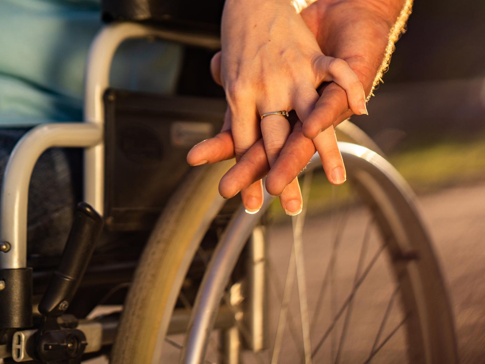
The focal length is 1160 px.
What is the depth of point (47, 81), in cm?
111.0
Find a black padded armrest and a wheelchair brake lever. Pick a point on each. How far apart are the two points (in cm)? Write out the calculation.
Black padded armrest: pixel (162, 5), depth ≈ 105.8 cm
Wheelchair brake lever: pixel (72, 262), depth ≈ 97.4 cm
Difference in the image plane ≈ 22.9 cm
Depth difference = 105.8 − 97.4 = 8.4 cm
Total distance = √(difference in the image plane² + depth difference²) = √(22.9² + 8.4²) = 24.4 cm
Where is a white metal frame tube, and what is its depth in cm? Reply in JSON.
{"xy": [72, 138], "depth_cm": 102.2}
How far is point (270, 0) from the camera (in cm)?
85.9
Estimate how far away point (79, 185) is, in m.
1.069
